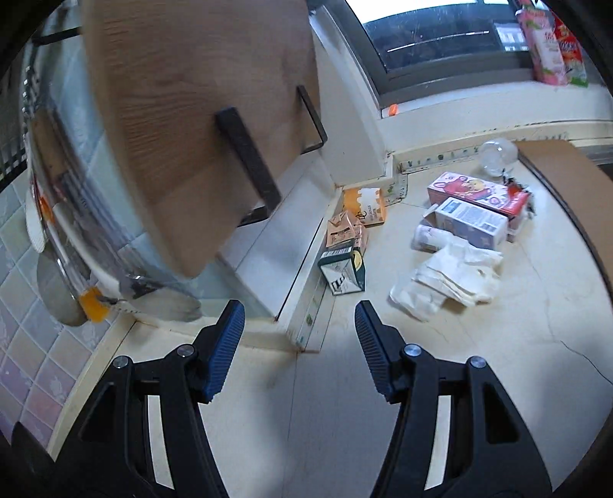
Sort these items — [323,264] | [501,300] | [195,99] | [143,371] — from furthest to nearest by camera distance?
[323,264], [501,300], [195,99], [143,371]

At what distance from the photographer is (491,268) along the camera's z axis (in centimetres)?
17.2

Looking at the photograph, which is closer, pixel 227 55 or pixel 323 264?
pixel 227 55

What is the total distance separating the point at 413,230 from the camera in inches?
11.69

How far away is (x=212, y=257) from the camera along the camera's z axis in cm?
14.2

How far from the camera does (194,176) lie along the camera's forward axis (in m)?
0.119

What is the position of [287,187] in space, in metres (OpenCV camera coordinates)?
(-0.017, -0.065, 0.277)

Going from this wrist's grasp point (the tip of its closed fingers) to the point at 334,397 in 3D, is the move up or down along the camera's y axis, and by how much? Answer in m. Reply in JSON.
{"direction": "down", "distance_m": 0.103}

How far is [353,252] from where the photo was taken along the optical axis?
25.3cm

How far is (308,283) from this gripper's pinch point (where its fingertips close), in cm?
12.7

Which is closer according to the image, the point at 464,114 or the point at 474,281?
the point at 474,281

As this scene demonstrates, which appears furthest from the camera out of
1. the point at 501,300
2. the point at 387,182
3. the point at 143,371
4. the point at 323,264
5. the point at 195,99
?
the point at 387,182

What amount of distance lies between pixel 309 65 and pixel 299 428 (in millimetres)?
418

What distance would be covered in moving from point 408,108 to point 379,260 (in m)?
0.381

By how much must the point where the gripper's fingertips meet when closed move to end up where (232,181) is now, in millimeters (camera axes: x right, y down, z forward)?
(-47, -76, 22)

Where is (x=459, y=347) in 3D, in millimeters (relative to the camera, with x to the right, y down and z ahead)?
(132, 89, 153)

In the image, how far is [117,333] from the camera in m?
0.433

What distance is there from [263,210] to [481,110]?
472mm

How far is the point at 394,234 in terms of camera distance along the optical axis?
31.0cm

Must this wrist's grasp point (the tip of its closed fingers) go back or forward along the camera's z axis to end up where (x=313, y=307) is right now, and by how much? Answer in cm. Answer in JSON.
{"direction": "forward", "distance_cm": 12.0}

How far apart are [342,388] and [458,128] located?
48.2 centimetres

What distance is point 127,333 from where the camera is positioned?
0.456 m

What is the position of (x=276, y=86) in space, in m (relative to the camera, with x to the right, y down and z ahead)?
(-0.024, -0.146, 0.187)

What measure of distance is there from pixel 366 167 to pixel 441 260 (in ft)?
0.771

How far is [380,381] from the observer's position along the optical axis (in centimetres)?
7.1

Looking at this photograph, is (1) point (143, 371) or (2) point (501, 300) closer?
(1) point (143, 371)

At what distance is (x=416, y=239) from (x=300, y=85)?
23.4 cm
